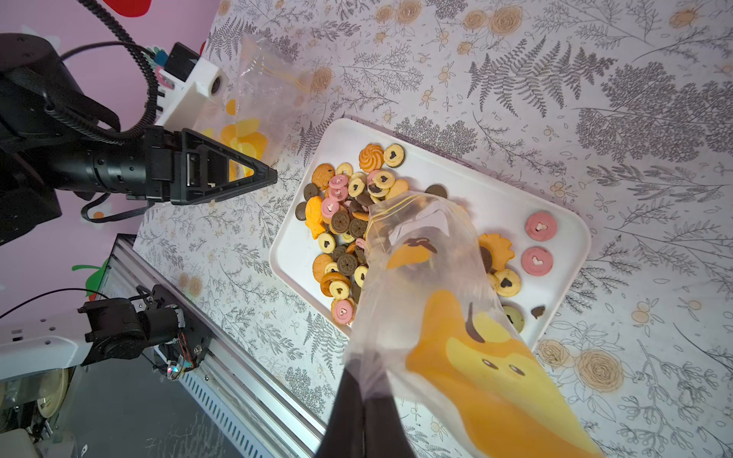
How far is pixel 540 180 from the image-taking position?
1.022 feet

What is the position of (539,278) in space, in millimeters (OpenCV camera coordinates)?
(206, 58, 298)

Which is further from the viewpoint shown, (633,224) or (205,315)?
(205,315)

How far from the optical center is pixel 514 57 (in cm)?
34.1

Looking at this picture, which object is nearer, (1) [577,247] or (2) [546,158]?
(1) [577,247]

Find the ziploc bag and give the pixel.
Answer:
(420, 278)

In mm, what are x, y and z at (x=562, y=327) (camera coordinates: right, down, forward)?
(223, 107, 285)

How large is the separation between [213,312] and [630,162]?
0.66 m

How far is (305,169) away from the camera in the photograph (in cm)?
45.2

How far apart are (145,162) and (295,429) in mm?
396

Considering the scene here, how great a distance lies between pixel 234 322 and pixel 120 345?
0.536 feet

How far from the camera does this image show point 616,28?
0.988 feet

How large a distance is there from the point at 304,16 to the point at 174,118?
1.257 ft

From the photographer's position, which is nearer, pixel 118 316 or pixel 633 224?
pixel 633 224

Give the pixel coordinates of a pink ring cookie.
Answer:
(540,226)

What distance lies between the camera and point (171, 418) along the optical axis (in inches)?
19.66

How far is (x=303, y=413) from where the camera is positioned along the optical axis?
0.40 meters

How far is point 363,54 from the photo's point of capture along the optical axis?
0.44m

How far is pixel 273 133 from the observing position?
49.1 centimetres
